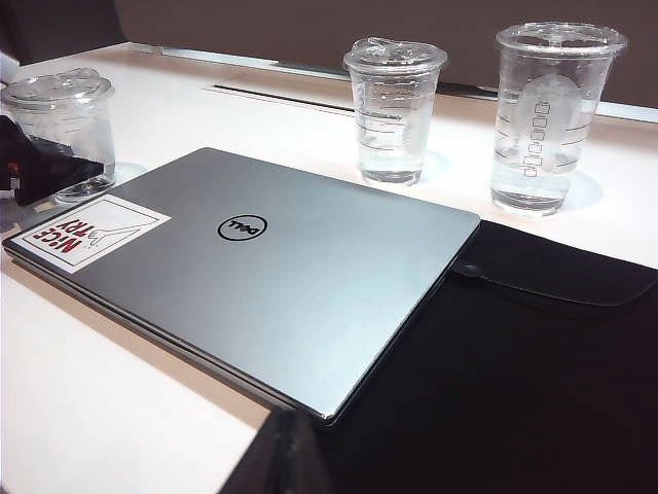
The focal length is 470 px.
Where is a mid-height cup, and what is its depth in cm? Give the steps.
Position in the image: (393, 108)
Edge pixels: (379, 182), (397, 42)
Size in the image = √((397 - 379)² + (182 - 42)²) = 141 px
Real size ≈ 13.0 cm
Depth = focal length × real size / size in the image = 470 × 13.0 / 141 = 43.3 cm
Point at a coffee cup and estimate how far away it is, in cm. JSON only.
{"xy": [65, 128], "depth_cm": 42.6}
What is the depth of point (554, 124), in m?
0.368
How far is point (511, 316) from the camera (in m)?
0.301
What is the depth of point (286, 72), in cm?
87.7
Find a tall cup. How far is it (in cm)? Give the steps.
Position in the image: (550, 114)
Edge pixels: (553, 212), (561, 23)
Size in the image = √((561 - 553)² + (212 - 23)²) = 189 px
Real size ≈ 15.4 cm
Depth = focal length × real size / size in the image = 470 × 15.4 / 189 = 38.3 cm
